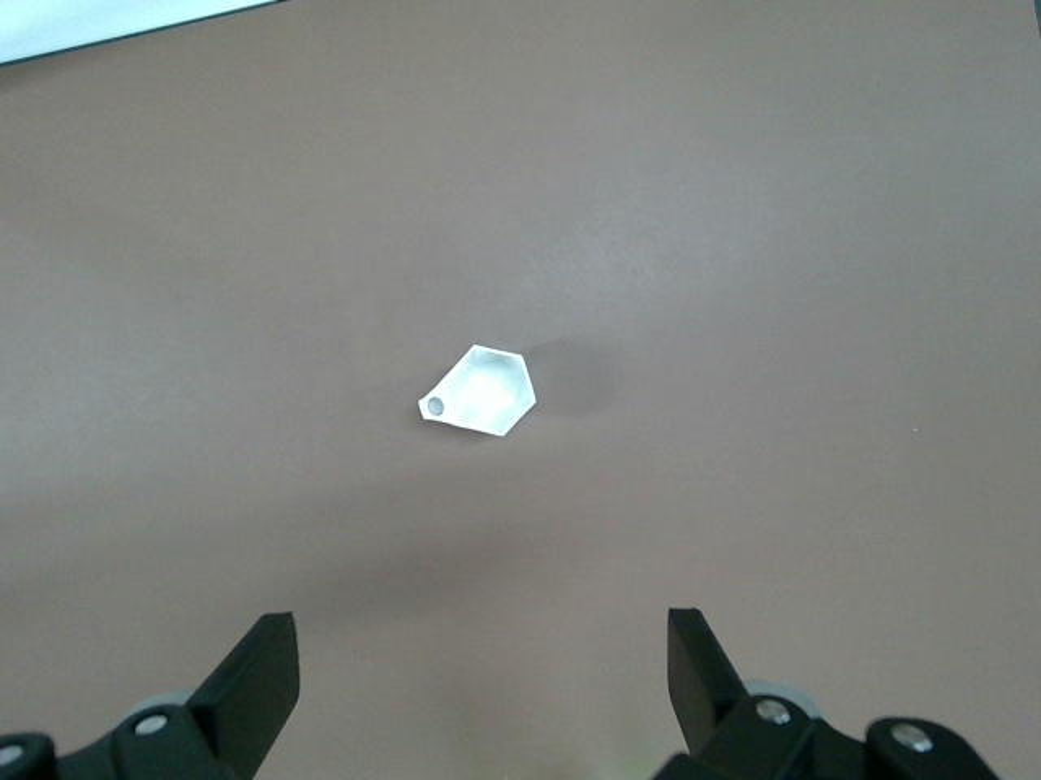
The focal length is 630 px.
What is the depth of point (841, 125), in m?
0.636
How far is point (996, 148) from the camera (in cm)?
63.3
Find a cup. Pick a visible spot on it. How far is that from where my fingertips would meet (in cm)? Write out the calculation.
Where the fingertips would meet: at (483, 621), depth ≈ 16.4 cm
Cup: at (477, 394), depth ≈ 61.6 cm
Forward = object depth - fingertip depth = 61.6 - 16.4 = 45.2 cm
Right of the fingertips ≈ -3.5 cm
Down from the fingertips ≈ -5.8 cm
Distance = √(forward² + right² + down²) = √(45.2² + (-3.5)² + (-5.8)²) = 45.7 cm
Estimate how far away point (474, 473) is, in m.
0.682
